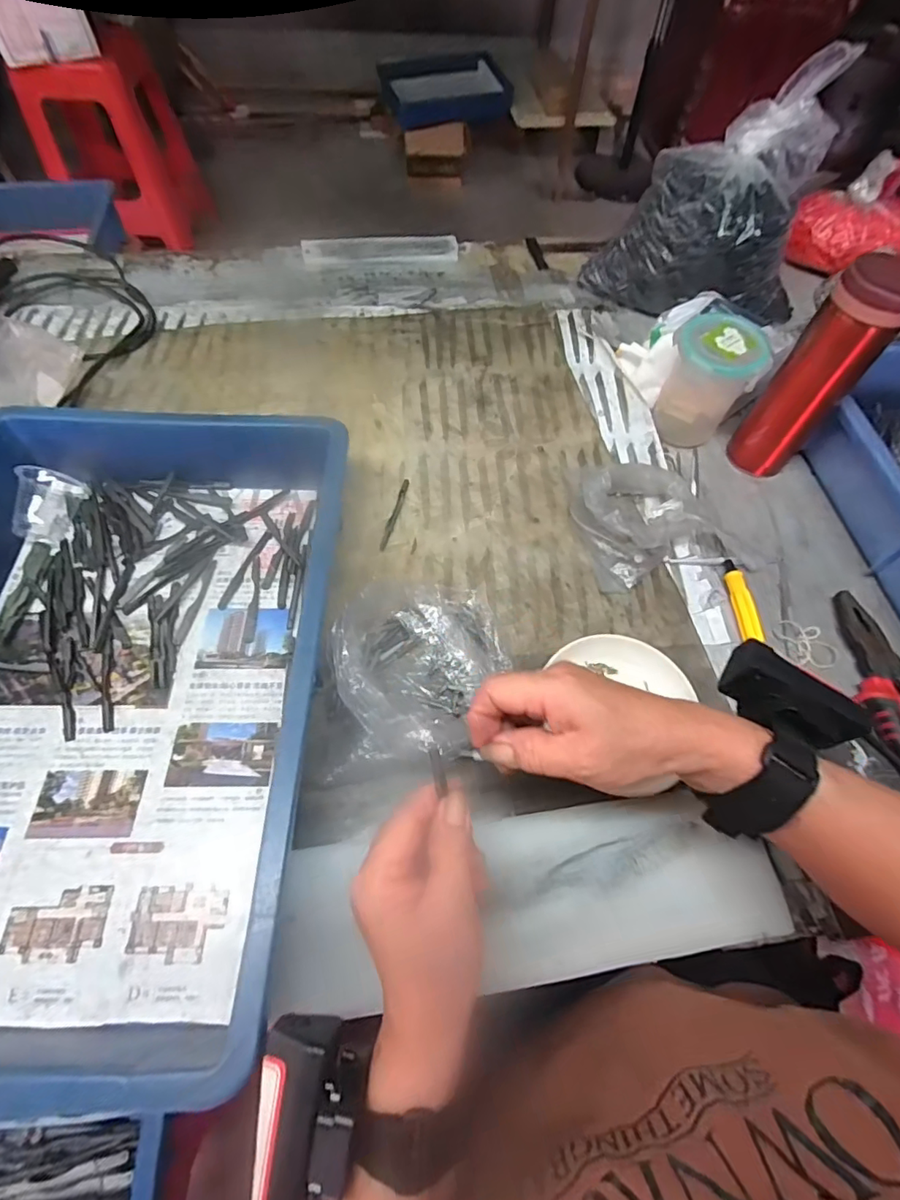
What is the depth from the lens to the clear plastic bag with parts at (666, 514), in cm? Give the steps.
Edges: (586, 549), (758, 550)
Physical span parallel to the image plane ≈ 15.9 cm
Span in pixels = √((758 - 586)² + (550 - 549)²) = 172 px
Focal length ≈ 530 px
Depth = focal length · physical span / span in pixels = 530 · 15.9 / 172 = 49.0 cm
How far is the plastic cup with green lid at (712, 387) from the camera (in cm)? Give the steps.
Edges: (760, 327), (662, 442)
Physical span parallel to the image plane ≈ 14.7 cm
Span in pixels = √((760 - 662)² + (442 - 327)²) = 151 px
Depth = focal length · physical span / span in pixels = 530 · 14.7 / 151 = 51.6 cm
